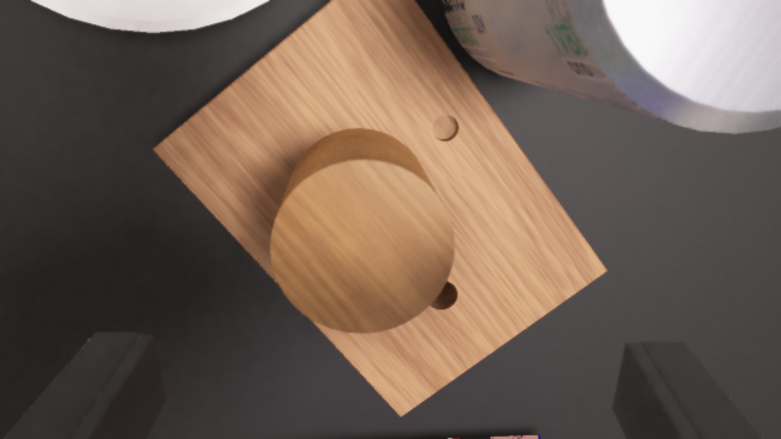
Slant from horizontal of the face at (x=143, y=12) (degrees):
63°
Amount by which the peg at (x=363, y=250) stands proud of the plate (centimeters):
5.1 cm
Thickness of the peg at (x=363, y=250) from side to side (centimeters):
4.6 cm
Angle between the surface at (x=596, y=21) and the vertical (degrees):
45°
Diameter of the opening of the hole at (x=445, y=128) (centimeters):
0.9 cm
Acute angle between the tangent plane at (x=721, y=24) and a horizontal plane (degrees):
0°
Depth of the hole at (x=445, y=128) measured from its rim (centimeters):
0.5 cm
